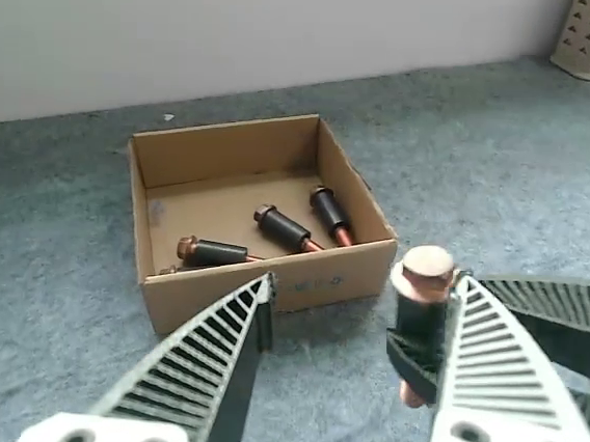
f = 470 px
Query: I'd like to know which is nearer the camera: the box at column 318, row 287 or point column 247, row 287.
A: the box at column 318, row 287
B: point column 247, row 287
Result: B: point column 247, row 287
Query: Please identify which of point column 240, row 389 and point column 45, row 220 is nearest the camera.
A: point column 240, row 389
B: point column 45, row 220
Result: A: point column 240, row 389
Query: is point column 571, row 439 nearer to camera compared to point column 130, row 6
A: Yes
B: No
Result: A: Yes
